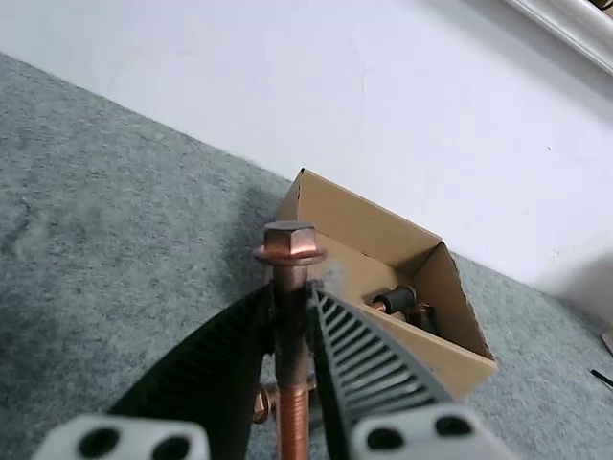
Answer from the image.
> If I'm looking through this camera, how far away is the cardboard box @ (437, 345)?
Approx. 0.265 metres
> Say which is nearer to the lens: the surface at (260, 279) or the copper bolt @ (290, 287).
The copper bolt @ (290, 287)
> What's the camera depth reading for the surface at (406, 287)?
Approx. 0.360 metres
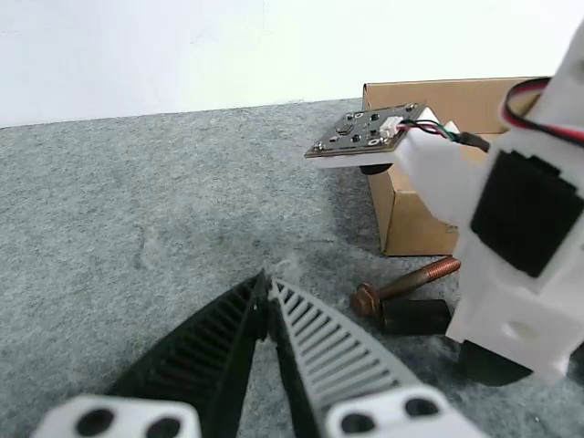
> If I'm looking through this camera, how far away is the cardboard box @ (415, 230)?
Approx. 0.245 metres
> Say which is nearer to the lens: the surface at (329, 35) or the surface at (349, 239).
The surface at (349, 239)
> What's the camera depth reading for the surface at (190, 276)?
Approx. 0.259 metres
